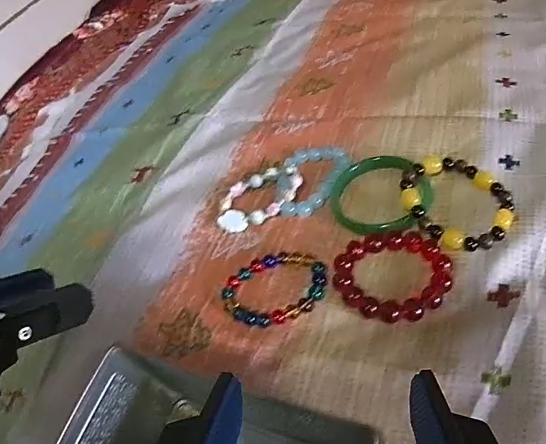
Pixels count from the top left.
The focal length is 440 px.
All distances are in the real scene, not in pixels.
A straight line from point [98, 96] to point [544, 203] would be 62cm long.
The depth of point [465, 66] is 38cm.
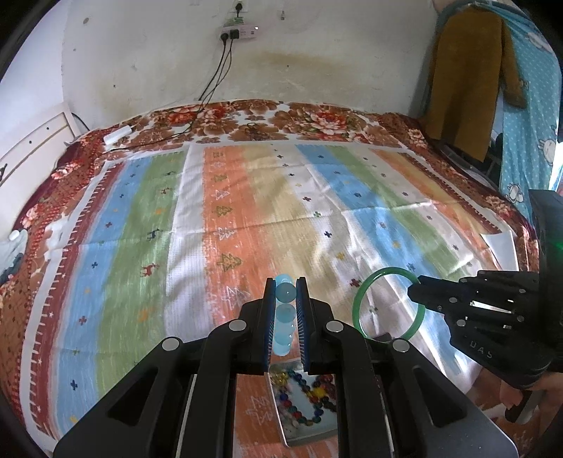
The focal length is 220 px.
A straight line from point [412, 115] to point [391, 97] would be 23cm long.
The depth of point [342, 288] is 32cm.
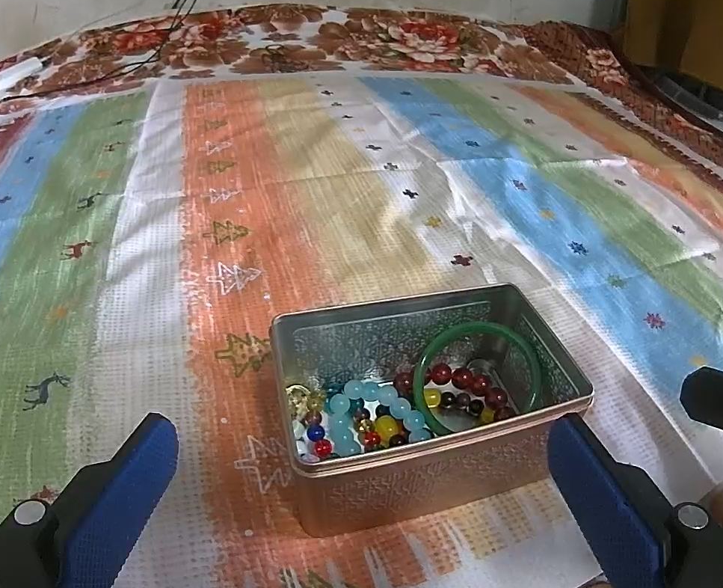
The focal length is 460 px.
A straight line from point [671, 197] to point [612, 424] would be 47cm long.
The depth of point [671, 197] is 55cm.
